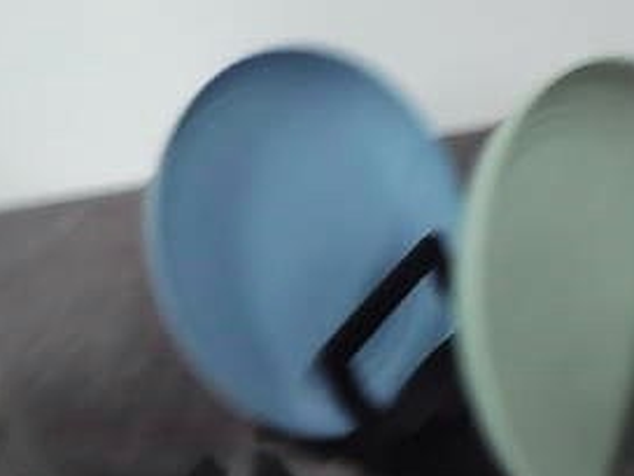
Along the camera's viewing axis, pixel <404, 369> is 55cm out.
The distance from the camera to pixel <413, 397> is 54cm.
The z-distance from the camera to pixel <350, 73> is 55cm.
